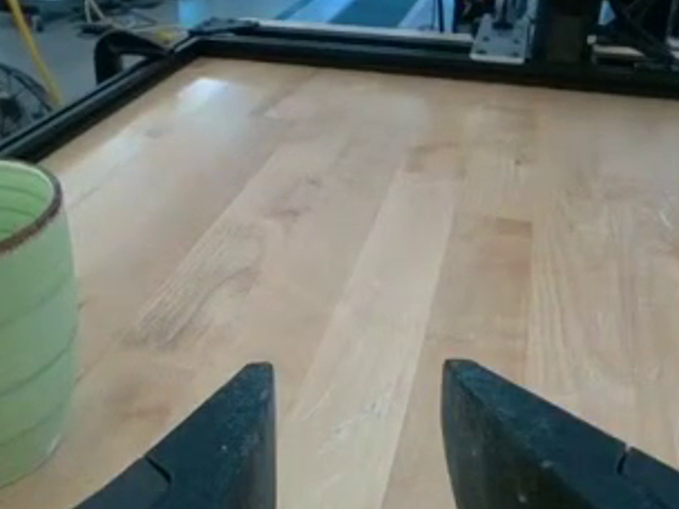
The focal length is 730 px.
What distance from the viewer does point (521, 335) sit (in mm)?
355

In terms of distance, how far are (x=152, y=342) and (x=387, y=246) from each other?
0.154 metres

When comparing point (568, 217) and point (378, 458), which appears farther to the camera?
point (568, 217)

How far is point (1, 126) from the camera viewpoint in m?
1.709

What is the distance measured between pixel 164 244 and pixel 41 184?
6.71 inches

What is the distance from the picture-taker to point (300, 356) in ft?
1.103

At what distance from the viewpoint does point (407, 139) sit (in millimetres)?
575

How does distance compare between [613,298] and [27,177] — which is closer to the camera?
[27,177]

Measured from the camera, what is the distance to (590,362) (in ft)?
1.115

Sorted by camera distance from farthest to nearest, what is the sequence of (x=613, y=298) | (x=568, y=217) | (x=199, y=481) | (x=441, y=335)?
(x=568, y=217)
(x=613, y=298)
(x=441, y=335)
(x=199, y=481)

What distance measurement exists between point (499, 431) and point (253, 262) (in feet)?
1.085

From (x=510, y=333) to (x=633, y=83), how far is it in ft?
1.399

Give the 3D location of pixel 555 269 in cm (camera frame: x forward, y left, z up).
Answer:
(41.2, -11.9, -0.8)

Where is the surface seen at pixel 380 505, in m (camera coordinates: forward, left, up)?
(0.262, -0.014, -0.091)

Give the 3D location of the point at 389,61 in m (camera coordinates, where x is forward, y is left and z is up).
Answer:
(0.731, -0.049, 0.194)

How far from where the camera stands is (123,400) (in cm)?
30.5

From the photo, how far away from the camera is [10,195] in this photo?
0.264 metres

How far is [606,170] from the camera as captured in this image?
0.533 m

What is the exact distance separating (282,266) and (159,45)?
384 millimetres

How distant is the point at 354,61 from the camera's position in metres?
0.740

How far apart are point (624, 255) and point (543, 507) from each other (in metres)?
0.380

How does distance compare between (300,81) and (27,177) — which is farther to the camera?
(300,81)

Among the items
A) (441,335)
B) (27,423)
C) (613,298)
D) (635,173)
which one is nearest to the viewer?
(27,423)
